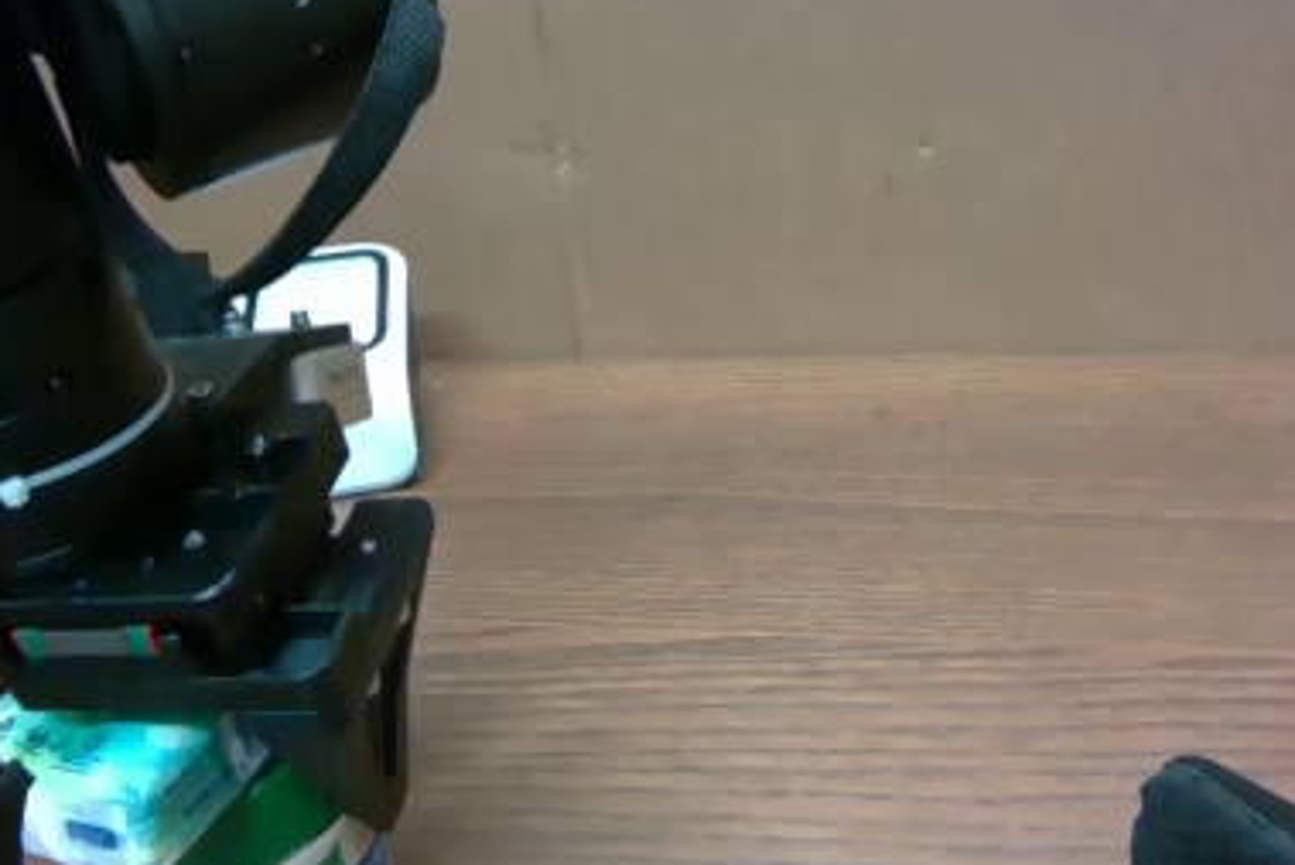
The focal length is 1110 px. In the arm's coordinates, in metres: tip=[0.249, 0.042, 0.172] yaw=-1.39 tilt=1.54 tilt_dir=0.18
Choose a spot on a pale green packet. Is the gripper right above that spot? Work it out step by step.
Pale green packet: pixel (134, 777)
Spot straight below the gripper: below the image
Gap right in the image ≈ -0.101 m
Gap up in the image ≈ 0.092 m
Image right, in the arm's axes = (cos(yaw), sin(yaw)) = (cos(-1.39), sin(-1.39)) = (0.180, -0.984)
Image up, in the arm's axes = (-sin(yaw), cos(yaw)) = (0.984, 0.180)
Move = gap right · image right + gap up · image up = -0.101 · (0.180, -0.984) + 0.092 · (0.984, 0.180) = (0.072, 0.116) m
New position = tip + move = (0.249, 0.042) + (0.072, 0.116) = (0.321, 0.158) m
Distance to move = √(0.072² + 0.116²) = 0.137 m
Lined up (within 0.02 m)? 0.137 ≥ 0.02, so no
